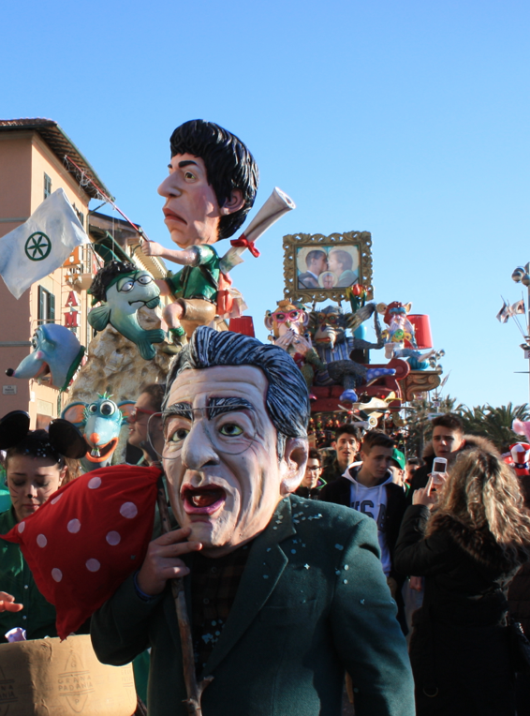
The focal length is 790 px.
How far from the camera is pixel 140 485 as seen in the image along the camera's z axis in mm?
1991

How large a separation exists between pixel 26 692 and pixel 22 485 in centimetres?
95

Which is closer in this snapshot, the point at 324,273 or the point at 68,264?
the point at 68,264

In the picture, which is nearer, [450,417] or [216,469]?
[216,469]

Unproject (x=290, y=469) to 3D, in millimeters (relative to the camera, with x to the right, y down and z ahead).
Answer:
(69, 299, 2099)

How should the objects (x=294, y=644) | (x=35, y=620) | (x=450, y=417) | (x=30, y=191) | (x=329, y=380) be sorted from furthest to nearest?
(x=30, y=191)
(x=329, y=380)
(x=450, y=417)
(x=35, y=620)
(x=294, y=644)

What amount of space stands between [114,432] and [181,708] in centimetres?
257

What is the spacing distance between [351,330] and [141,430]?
16.7 meters

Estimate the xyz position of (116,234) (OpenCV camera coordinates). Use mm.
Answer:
(-5478, -4544, 29134)

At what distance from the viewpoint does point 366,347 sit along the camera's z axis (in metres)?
20.1

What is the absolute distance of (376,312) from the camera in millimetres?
21697

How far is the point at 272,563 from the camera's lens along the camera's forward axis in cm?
190

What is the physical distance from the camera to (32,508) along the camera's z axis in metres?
3.00

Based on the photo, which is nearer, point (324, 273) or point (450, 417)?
point (450, 417)

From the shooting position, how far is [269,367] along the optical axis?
2.09 m

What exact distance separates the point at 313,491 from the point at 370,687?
4306 mm

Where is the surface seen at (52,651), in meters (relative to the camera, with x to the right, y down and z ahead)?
(-0.61, 0.84, 2.25)

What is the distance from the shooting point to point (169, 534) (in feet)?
6.23

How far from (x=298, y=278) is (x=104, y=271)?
21.6 meters

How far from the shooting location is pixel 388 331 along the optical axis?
21.5 m

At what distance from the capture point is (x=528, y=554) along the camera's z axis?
134 inches

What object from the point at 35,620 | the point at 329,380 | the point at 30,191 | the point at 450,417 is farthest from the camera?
the point at 30,191

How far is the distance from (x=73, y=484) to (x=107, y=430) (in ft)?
7.26
